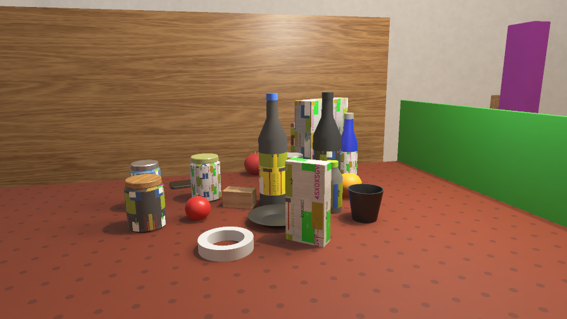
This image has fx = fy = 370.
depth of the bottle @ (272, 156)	93.9 cm.
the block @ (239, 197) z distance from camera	97.7 cm.
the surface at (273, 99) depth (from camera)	93.1 cm.
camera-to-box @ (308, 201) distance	74.9 cm.
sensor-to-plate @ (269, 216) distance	91.8 cm.
